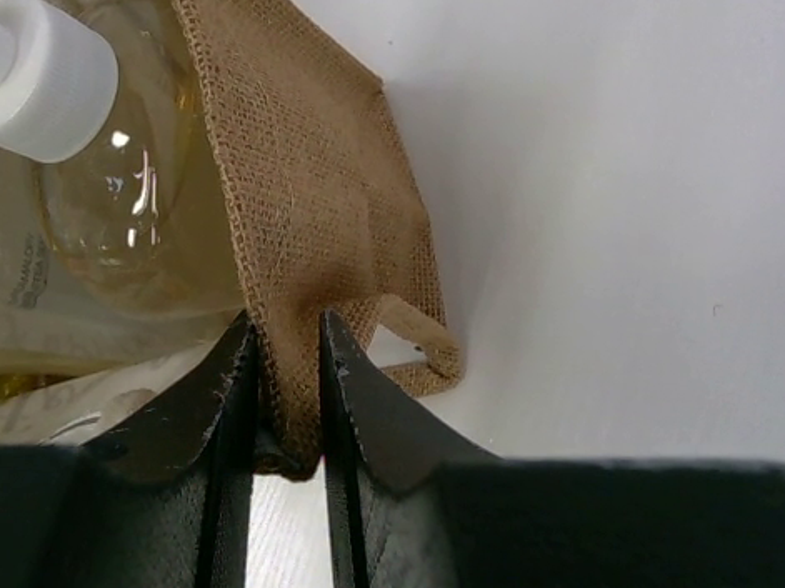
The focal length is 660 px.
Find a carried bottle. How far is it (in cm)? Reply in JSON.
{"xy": [94, 97], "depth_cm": 13.6}
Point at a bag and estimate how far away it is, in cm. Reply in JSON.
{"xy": [324, 200], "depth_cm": 16.6}
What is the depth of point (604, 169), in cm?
24.2
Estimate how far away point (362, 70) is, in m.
0.263
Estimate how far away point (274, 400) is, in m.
0.122
